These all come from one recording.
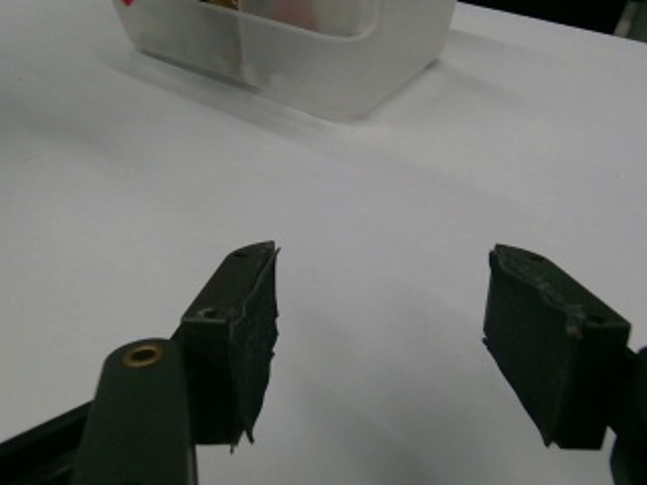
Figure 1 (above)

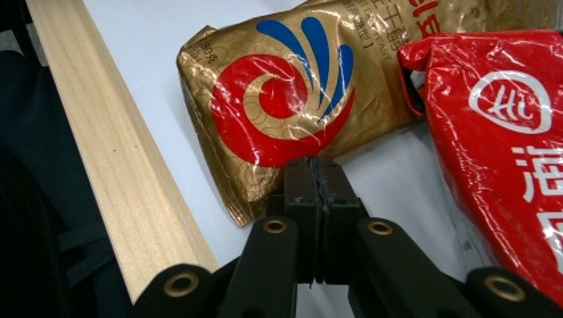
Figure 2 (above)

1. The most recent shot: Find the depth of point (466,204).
Around 8.3 cm
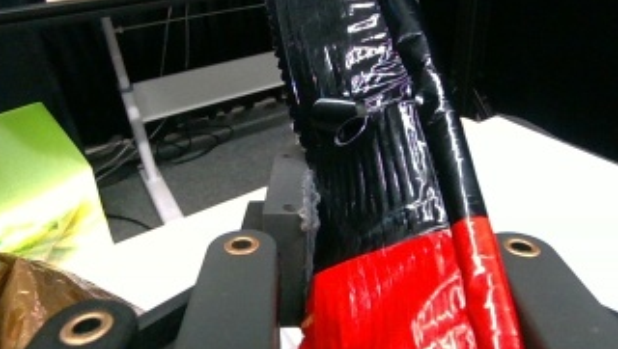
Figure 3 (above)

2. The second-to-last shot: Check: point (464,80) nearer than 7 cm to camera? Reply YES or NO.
NO
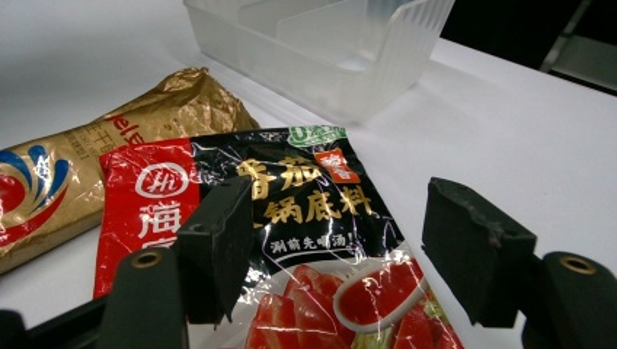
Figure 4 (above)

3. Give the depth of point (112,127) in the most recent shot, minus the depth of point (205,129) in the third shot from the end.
8.9 cm
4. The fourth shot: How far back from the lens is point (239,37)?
Around 27.8 cm
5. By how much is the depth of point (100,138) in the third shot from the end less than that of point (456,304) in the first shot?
2.3 cm
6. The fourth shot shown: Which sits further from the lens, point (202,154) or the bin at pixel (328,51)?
The bin at pixel (328,51)
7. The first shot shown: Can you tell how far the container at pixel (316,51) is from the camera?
Around 23.5 cm
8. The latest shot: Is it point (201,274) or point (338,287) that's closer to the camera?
Point (201,274)
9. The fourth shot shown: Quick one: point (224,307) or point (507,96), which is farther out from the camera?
Point (507,96)
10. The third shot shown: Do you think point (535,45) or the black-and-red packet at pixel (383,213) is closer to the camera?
The black-and-red packet at pixel (383,213)
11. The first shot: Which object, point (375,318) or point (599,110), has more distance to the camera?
Point (599,110)
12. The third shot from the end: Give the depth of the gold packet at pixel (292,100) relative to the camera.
Around 10.5 cm
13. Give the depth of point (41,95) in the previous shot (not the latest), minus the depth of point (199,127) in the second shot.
103.4 cm
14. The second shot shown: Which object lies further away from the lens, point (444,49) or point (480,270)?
Point (444,49)
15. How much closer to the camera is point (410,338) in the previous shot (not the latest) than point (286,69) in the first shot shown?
18.9 cm
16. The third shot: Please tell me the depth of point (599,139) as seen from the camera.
Around 118.7 cm
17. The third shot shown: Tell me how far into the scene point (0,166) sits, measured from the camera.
Around 13.1 cm
